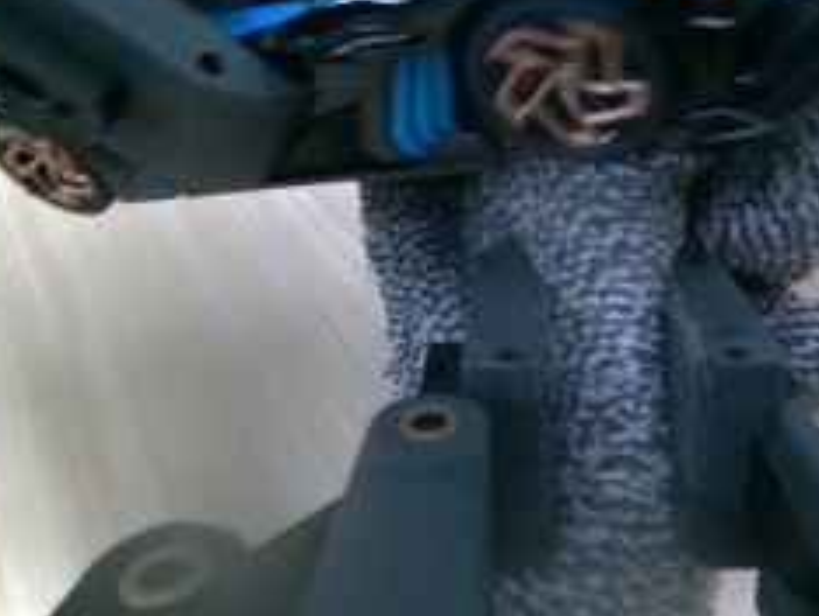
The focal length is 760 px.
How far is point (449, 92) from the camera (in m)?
0.083
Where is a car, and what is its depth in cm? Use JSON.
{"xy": [589, 1], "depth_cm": 6.9}
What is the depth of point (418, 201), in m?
0.117
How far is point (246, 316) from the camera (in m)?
0.220
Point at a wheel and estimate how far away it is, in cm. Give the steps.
Location: (565, 64)
Edge pixels: (463, 77), (670, 77)
Size in the image = 670 - 463 = 207 px
True size ~ 2.1 cm
Depth = focal length * true size / size in the image = 760 * 2.1 / 207 = 7.7 cm
